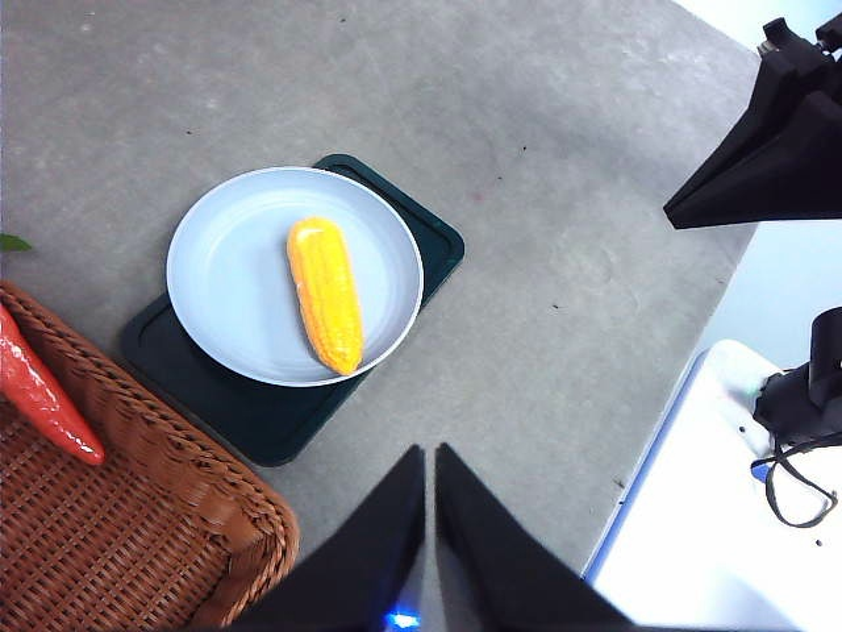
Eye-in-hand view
- the cob - width: 4.7 cm
- the cob max extent: 13.8 cm
- lens-to-plate distance: 49.8 cm
